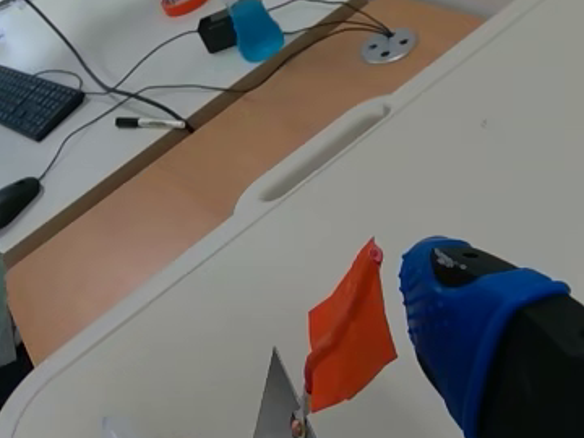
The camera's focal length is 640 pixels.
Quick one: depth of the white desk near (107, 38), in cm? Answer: 116.1 centimeters
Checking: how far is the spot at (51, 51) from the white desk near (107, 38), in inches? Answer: 5.3 inches
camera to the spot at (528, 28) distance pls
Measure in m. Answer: 0.413 meters
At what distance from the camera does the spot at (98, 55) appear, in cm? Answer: 112.1 centimeters
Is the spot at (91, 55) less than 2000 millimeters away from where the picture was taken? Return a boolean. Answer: true
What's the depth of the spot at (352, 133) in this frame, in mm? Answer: 425 millimeters
